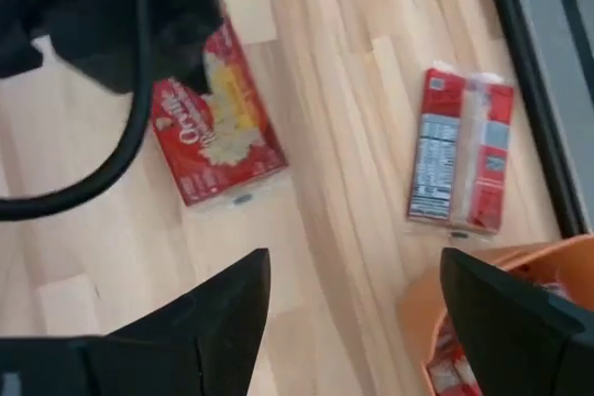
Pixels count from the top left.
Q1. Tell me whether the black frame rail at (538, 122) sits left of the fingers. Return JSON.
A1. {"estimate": false}

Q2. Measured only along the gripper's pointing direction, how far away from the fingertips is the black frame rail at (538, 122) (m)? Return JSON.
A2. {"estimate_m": 0.300}

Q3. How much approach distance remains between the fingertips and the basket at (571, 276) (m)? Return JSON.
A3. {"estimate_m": 0.183}

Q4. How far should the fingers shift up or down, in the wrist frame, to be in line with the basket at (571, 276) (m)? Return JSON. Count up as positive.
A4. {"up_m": -0.122}

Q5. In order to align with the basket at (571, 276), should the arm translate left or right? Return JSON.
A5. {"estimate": "right"}

